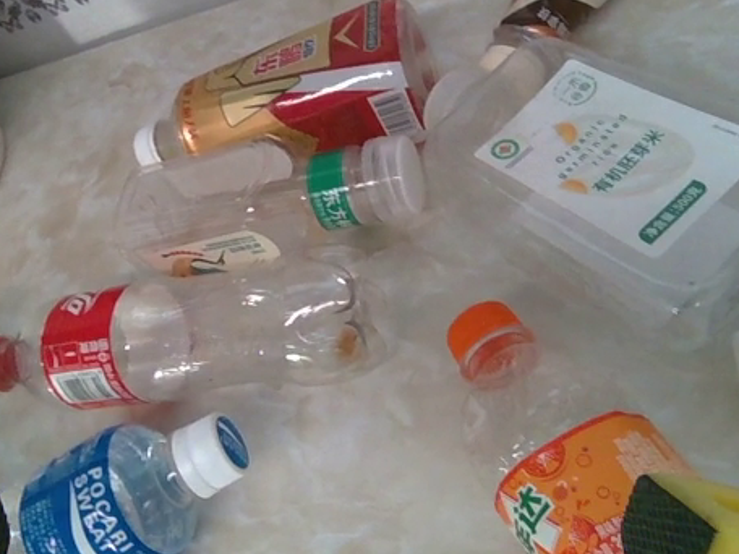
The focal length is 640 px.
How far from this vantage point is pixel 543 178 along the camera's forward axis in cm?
25.1

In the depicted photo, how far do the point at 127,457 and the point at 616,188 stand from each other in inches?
8.65

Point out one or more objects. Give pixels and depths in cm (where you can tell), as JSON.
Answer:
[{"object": "clear plastic box", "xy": [621, 178]}, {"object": "green-banded bottle", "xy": [313, 195], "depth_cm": 30.4}, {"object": "red-labelled bottle", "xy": [167, 340], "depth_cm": 29.3}, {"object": "orange-labelled bottle", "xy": [572, 502], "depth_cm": 19.2}, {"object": "Pocari Sweat bottle", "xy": [111, 502], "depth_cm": 24.4}]

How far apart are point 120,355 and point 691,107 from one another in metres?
0.26

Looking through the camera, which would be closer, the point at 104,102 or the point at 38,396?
the point at 38,396

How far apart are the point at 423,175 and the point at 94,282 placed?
0.23 m

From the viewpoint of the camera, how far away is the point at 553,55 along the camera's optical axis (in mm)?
278

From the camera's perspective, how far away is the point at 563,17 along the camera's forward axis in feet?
1.05

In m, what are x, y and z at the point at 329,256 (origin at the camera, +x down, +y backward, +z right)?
(-0.011, -0.336, -0.021)

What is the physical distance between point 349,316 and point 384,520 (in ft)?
0.28

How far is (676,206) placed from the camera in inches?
8.92

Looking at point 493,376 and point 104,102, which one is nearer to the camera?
point 493,376

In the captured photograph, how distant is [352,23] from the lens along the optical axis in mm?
324

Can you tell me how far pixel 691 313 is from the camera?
213 millimetres

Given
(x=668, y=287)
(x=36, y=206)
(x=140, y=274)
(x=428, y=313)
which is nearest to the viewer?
(x=668, y=287)

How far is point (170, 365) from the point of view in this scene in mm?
290

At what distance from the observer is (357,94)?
1.033 feet

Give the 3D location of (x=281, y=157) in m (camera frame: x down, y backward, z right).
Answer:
(-0.061, -0.321, -0.045)
